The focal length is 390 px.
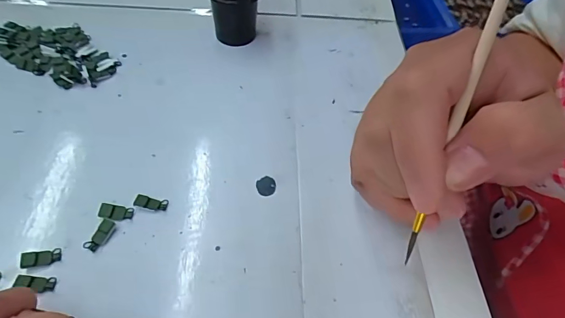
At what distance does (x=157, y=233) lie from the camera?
179mm

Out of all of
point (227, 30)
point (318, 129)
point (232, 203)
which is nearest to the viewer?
point (232, 203)

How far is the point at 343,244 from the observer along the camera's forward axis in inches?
7.17

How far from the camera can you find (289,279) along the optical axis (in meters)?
0.170

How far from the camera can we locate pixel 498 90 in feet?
0.491

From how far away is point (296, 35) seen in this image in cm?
28.0

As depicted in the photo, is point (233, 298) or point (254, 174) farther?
point (254, 174)

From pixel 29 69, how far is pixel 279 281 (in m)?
0.196

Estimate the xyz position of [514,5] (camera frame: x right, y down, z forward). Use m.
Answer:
(0.638, -0.423, 1.083)

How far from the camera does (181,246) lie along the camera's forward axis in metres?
0.176

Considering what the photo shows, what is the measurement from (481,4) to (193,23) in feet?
3.480

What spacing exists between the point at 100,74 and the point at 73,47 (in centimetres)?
3.5

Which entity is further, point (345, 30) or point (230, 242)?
point (345, 30)

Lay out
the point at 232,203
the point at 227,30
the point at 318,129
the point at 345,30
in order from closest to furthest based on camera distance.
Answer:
the point at 232,203
the point at 318,129
the point at 227,30
the point at 345,30

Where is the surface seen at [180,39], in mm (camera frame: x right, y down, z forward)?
(-70, -82, 270)

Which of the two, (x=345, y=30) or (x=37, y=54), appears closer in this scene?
(x=37, y=54)

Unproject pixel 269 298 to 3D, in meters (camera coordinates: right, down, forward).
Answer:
(-0.005, 0.059, 0.165)

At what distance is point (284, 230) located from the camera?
0.185m

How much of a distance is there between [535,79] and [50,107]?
240 millimetres

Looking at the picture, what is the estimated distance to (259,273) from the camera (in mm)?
171

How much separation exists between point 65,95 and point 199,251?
0.427ft

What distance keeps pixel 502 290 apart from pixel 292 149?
15.9cm

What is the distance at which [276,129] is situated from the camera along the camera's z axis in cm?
22.6
